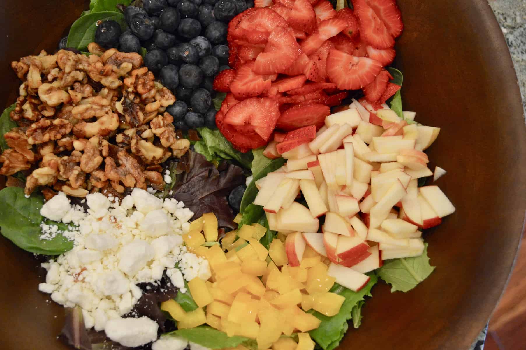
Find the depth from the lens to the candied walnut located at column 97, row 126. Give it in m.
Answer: Approx. 0.345 m.
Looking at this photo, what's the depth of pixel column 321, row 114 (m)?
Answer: Approx. 0.355 m.
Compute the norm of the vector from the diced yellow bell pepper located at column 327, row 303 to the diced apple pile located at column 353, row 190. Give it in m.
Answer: Approx. 0.073 m.
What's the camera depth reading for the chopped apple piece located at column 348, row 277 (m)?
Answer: Approx. 0.333 m.
